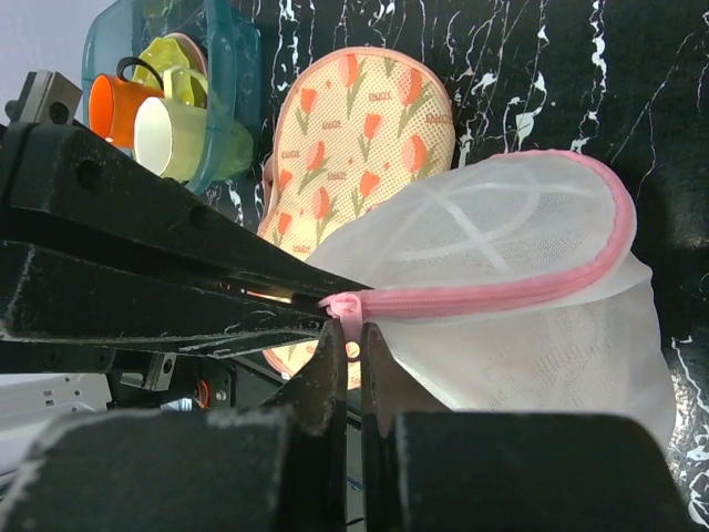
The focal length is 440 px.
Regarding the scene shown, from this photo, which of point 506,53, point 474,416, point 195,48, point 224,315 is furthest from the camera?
point 195,48

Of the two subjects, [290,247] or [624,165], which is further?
[290,247]

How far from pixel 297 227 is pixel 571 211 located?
29.9 cm

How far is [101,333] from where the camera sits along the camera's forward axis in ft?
0.355

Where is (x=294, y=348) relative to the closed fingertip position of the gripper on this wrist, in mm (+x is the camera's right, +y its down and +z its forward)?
(-64, 59, 291)

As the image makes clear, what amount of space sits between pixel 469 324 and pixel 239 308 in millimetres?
82

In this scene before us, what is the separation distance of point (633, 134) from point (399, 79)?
0.174 metres

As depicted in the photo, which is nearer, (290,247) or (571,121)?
(571,121)

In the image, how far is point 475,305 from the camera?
14.5 centimetres

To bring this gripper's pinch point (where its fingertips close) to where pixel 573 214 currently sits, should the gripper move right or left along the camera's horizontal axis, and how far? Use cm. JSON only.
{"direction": "right", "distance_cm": 8.5}

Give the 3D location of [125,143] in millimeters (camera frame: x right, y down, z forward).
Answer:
(-303, -165, 558)

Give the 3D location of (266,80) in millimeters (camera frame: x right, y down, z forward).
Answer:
(-107, -220, 499)

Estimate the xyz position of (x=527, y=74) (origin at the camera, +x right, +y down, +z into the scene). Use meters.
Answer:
(0.123, -0.143, 0.313)

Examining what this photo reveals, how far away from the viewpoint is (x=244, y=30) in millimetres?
493

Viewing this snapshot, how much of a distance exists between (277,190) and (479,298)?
0.338 metres

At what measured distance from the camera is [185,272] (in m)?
0.131

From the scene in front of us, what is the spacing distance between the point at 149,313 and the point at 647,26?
323 mm

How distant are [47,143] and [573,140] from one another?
0.302 metres

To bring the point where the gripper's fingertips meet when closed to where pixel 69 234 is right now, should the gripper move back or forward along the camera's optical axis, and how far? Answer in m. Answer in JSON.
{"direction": "back", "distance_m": 0.041}

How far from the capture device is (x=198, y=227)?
12.9cm

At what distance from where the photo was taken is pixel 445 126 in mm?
340

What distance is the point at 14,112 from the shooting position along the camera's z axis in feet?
0.366

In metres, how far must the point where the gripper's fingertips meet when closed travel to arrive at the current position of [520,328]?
0.067

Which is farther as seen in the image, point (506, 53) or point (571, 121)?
point (506, 53)

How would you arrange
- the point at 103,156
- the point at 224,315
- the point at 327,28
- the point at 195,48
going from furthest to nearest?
1. the point at 195,48
2. the point at 327,28
3. the point at 224,315
4. the point at 103,156

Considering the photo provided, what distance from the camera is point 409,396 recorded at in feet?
0.272

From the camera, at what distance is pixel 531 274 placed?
15.2 centimetres
